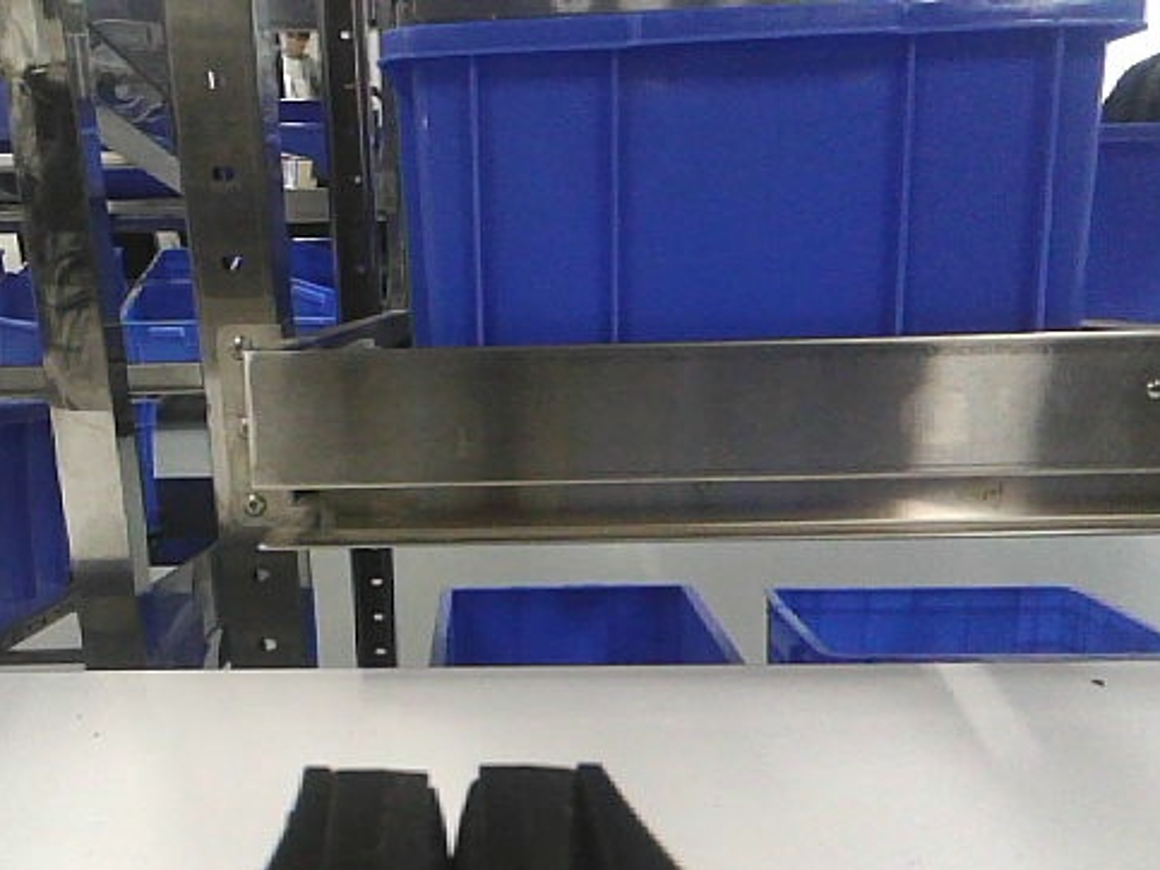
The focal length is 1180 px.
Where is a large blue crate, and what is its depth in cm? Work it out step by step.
Position in the image: (846, 167)
Opposite edges: (405, 179), (1094, 162)
Apparent size = sqrt((1094 - 405)^2 + (179 - 162)^2) = 689 px
Physical size: about 33.1 cm
Distance = focal length * physical size / apparent size = 1180 * 33.1 / 689 = 56.7 cm
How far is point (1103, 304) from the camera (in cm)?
108.3
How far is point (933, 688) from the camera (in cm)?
61.4
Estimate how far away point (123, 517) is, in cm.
72.3
